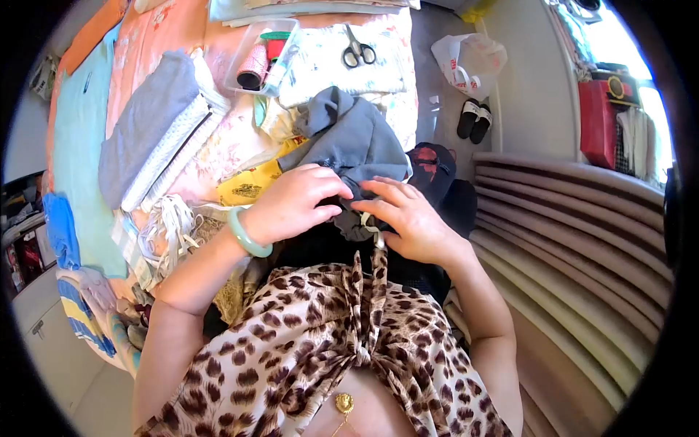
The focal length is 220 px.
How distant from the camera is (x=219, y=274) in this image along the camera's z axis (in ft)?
0.84

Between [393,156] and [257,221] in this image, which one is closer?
[257,221]

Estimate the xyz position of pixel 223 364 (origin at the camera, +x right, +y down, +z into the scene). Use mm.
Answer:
(-107, 136, 152)

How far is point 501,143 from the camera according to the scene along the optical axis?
3.037ft

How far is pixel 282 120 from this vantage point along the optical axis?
390 mm

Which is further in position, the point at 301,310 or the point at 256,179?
the point at 256,179

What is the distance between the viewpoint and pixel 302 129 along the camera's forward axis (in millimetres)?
357

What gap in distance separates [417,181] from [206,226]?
17.76 inches

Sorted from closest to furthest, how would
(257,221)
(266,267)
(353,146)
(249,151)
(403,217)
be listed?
(257,221) → (403,217) → (353,146) → (249,151) → (266,267)

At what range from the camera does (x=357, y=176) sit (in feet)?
1.19

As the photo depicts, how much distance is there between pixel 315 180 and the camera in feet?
0.86

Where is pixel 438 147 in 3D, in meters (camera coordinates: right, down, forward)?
(0.243, -0.172, 0.497)

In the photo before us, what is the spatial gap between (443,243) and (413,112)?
33.0 centimetres

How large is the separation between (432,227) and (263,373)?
10.17 inches

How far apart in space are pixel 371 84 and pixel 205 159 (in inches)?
14.76

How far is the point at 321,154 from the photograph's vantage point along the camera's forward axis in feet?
1.18

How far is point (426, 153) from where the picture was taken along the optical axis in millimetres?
444

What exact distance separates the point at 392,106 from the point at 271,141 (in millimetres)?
260

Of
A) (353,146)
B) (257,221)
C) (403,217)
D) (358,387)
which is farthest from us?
(353,146)

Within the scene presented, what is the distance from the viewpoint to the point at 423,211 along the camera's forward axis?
293mm

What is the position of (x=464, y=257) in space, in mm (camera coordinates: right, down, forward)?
(172, 56, 272)

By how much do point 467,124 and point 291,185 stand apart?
1.12m

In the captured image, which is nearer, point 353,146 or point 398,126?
point 353,146
